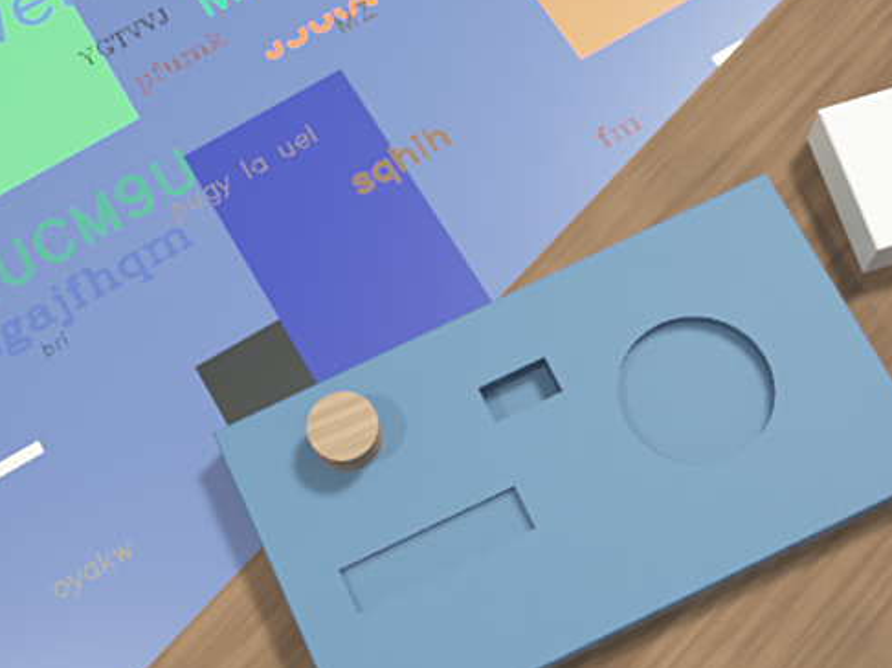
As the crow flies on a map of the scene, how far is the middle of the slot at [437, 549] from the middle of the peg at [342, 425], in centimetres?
4.7
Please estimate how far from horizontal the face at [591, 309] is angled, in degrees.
0
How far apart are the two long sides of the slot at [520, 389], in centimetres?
1.4
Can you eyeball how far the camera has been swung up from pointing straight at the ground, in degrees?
20
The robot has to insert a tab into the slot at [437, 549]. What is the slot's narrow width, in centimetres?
1.5
